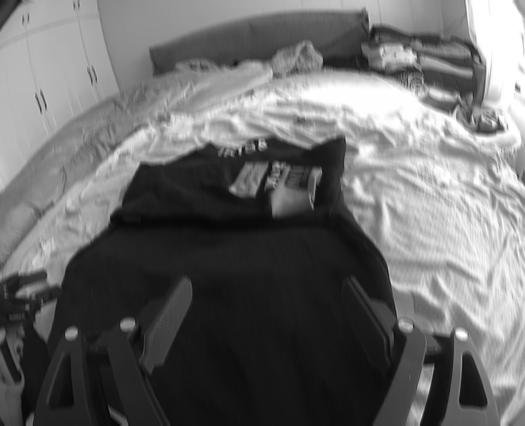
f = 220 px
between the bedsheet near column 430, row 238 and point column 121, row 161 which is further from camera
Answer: Point column 121, row 161.
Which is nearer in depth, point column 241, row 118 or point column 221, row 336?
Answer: Point column 221, row 336.
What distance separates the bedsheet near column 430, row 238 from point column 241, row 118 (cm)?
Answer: Roughly 50.0 cm.
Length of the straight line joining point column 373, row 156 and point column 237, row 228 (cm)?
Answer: Roughly 24.8 cm.
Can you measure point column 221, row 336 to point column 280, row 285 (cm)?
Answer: Roughly 6.9 cm.
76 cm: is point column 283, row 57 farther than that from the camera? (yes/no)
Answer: Yes.
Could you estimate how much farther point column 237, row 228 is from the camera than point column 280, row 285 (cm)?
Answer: Roughly 6.5 cm.
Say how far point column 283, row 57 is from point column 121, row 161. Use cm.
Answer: Roughly 140.5 cm.
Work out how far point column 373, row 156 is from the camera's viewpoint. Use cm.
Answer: Roughly 32.0 cm.
